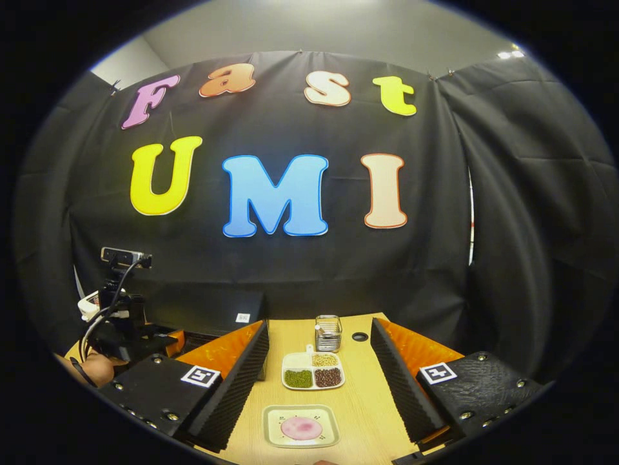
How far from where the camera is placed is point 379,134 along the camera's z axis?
677mm

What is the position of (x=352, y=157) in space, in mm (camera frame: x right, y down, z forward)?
(150, -301, 679)

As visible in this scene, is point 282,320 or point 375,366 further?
point 282,320

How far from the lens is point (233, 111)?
60.6 cm

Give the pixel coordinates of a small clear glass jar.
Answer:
[327,332]

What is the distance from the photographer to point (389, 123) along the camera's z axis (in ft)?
2.217

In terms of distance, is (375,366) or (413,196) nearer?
(375,366)

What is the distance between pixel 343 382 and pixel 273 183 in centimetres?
71.2

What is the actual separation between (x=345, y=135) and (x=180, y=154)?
0.614 m

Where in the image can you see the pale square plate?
(301, 426)

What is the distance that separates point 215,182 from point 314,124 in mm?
419

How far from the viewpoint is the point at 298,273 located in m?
0.717

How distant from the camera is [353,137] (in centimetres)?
67.0

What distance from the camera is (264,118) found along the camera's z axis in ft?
2.052

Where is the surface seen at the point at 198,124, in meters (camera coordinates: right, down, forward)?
(-0.423, -0.463, 0.591)

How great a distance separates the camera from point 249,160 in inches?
25.24

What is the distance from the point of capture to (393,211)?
71.6cm

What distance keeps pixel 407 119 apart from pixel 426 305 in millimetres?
915
